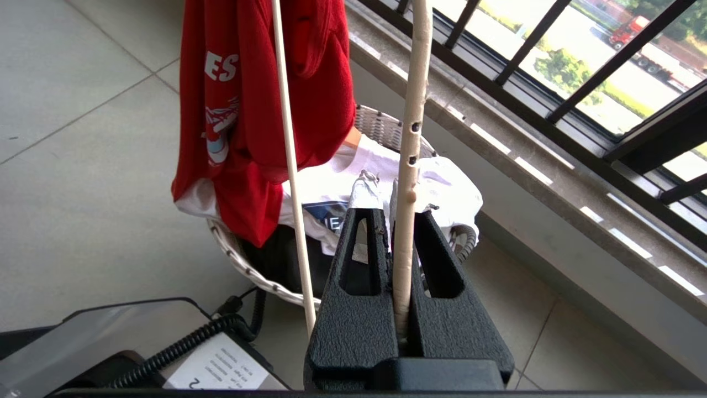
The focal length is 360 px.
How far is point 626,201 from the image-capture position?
742 mm

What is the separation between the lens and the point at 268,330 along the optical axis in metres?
0.751

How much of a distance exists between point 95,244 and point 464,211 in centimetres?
75.7

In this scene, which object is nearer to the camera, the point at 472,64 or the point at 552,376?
the point at 472,64

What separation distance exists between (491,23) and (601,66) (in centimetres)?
21.7

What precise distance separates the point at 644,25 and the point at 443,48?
32.9 cm

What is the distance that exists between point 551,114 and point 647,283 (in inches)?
15.86

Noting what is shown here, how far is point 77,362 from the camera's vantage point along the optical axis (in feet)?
1.550

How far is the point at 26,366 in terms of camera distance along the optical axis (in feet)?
1.525

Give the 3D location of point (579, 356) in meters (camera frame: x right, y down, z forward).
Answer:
(0.548, 0.386, 0.871)

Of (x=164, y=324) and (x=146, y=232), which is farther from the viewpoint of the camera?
(x=146, y=232)

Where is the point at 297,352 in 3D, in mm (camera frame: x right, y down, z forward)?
(-123, 320, 747)

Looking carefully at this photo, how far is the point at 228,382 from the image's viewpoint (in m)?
0.487

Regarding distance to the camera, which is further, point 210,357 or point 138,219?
point 138,219

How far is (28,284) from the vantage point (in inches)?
27.85

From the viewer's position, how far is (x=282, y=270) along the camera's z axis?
0.513m

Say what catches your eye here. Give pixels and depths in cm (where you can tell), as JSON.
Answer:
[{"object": "label", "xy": [218, 367], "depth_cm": 49.1}, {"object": "red T-shirt", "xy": [259, 111]}, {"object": "laundry basket", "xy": [243, 265], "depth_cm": 47.5}]

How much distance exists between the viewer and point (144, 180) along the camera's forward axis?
83.8cm
